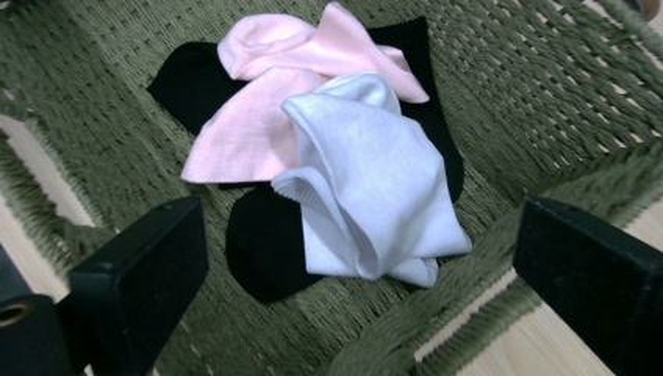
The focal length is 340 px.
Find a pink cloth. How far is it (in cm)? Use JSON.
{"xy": [269, 41], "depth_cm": 25.2}
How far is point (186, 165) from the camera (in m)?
0.227
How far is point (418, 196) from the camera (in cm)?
21.4
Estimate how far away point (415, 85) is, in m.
0.239
